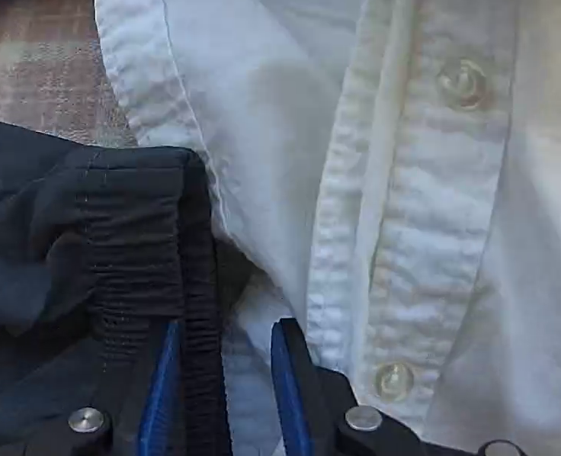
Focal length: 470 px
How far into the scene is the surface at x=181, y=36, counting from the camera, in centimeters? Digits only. 10.8
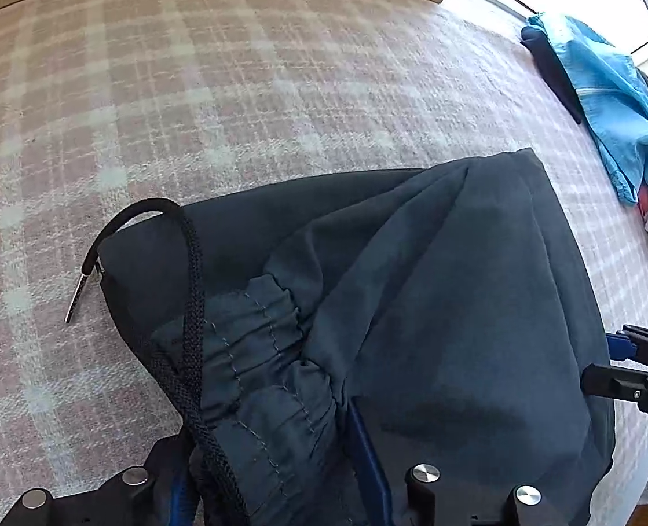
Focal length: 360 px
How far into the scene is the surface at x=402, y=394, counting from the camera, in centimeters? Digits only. 11.9
